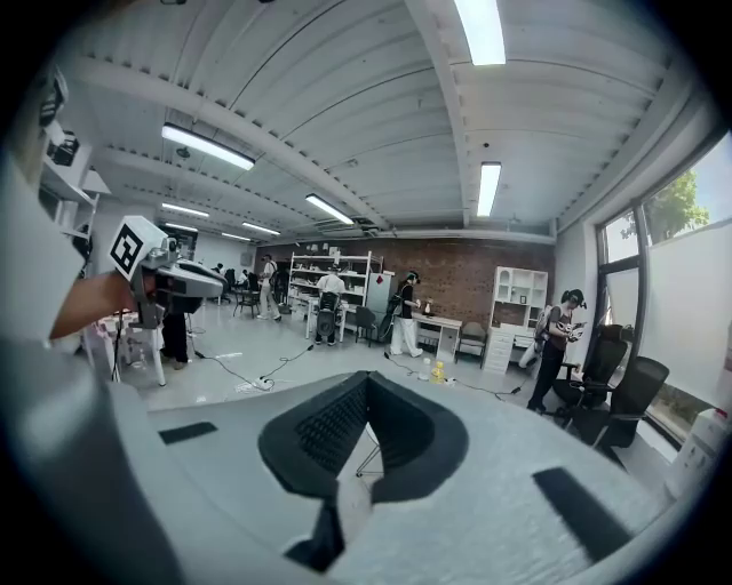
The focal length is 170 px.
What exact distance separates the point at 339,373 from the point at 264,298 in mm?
3083

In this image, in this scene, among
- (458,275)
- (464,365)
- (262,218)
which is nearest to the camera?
(464,365)

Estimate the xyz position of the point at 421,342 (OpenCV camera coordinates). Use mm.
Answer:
(1259, 1221, 3819)

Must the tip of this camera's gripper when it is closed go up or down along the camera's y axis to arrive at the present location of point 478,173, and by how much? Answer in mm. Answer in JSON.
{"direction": "up", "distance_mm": 1612}

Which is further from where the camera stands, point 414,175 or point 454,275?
point 454,275

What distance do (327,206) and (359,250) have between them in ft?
7.07

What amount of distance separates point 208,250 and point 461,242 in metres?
7.88

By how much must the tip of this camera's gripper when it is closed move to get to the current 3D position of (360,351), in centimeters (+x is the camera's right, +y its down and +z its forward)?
(-11.8, 112.5, 307.7)

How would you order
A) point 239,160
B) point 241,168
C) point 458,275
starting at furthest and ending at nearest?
1. point 458,275
2. point 241,168
3. point 239,160

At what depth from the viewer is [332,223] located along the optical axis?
4.49m

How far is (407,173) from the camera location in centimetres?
218.1

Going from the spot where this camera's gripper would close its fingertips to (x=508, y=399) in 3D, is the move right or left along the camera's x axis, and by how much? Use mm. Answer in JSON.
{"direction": "right", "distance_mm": 1891}

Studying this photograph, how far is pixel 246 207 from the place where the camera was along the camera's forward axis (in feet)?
12.64

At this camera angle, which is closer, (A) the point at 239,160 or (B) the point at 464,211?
(A) the point at 239,160

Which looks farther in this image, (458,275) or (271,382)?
(458,275)

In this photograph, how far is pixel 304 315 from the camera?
4.96 meters

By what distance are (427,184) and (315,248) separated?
12.169 feet

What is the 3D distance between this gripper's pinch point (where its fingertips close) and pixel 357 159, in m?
2.65

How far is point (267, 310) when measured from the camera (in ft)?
13.81

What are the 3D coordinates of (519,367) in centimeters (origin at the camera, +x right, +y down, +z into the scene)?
(305.6, 155.7, 260.8)

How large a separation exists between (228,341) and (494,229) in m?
5.67

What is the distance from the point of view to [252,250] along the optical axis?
6031 millimetres

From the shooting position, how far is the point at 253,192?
3.04 meters

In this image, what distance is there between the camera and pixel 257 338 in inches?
114.67

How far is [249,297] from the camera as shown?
14.340ft

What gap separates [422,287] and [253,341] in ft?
12.22

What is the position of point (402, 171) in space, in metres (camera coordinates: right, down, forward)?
(0.501, -1.710, 2.183)
